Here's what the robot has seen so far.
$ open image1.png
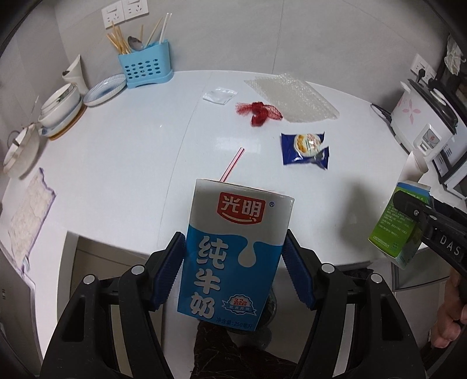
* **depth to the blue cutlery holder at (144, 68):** 38.9 cm.
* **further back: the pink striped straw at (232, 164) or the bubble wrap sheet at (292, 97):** The bubble wrap sheet.
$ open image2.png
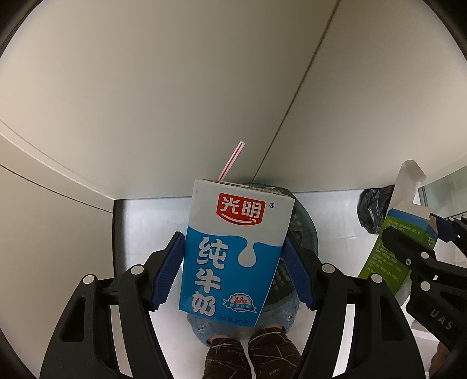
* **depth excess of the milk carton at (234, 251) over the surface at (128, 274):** 3.8 cm.
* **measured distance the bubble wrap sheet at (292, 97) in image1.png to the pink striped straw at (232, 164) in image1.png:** 28.3 cm.
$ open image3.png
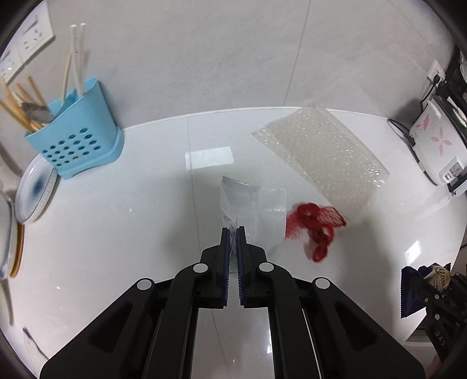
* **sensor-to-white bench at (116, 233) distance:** 20.2 cm.
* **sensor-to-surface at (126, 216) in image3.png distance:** 21.4 cm.
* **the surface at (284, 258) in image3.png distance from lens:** 19.9 cm.
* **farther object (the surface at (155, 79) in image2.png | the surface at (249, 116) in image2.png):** The surface at (249, 116) in image2.png.
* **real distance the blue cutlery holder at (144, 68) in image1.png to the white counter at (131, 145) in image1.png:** 28.2 cm.
